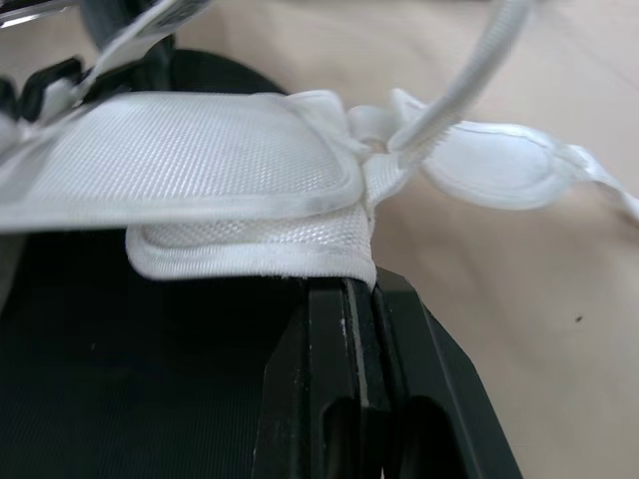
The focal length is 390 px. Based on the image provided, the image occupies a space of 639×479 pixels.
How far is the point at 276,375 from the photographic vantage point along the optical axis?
0.198ft

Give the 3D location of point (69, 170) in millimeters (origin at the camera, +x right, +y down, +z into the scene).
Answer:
(-53, -16, 80)

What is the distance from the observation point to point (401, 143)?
0.094 metres

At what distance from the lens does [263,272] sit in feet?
0.238

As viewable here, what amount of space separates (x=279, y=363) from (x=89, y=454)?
2.50 inches

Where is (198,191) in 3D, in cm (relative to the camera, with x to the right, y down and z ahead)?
(-2.4, -1.0, 7.6)

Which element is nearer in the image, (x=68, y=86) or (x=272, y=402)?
(x=272, y=402)

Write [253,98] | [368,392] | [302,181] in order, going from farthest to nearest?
[253,98] > [302,181] > [368,392]

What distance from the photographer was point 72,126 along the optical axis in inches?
3.74

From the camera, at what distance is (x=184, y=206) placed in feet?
0.242

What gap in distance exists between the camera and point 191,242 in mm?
75

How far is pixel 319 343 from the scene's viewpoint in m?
0.061

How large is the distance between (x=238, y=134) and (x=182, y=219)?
2.8cm

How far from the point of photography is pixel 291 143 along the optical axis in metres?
0.093

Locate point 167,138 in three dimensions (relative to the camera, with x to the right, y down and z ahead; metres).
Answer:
(-0.034, -0.024, 0.086)

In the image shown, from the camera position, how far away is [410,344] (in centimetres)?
6.2

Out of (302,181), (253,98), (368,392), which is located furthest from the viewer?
(253,98)

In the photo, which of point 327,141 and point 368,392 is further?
point 327,141

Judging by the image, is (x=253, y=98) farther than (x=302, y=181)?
Yes

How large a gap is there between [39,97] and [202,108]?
6.3 centimetres

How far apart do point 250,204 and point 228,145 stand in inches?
0.77
